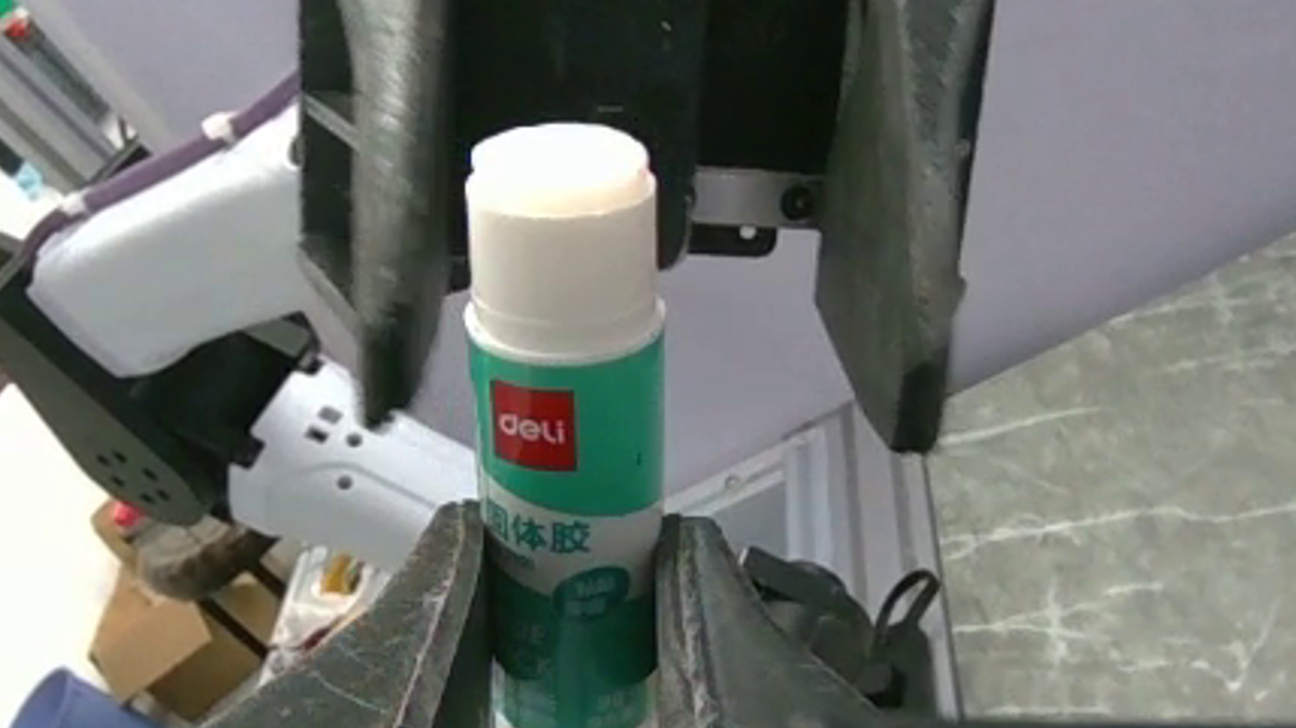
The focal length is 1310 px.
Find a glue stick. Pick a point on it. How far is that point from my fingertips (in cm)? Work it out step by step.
Where the fingertips would meet: at (595, 539), depth ≈ 14.9 cm
Glue stick: at (563, 318), depth ≈ 11.9 cm
Ahead = object depth - fingertip depth = 11.9 - 14.9 = -3.0 cm
Right of the fingertips ≈ -0.2 cm
Down from the fingertips ≈ -2.4 cm
Straight-line distance = √(ahead² + right² + down²) = √((-3.0)² + (-0.2)² + (-2.4)²) = 3.8 cm
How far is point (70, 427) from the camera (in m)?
0.50
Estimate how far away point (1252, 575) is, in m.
0.57
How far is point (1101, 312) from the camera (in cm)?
76.6
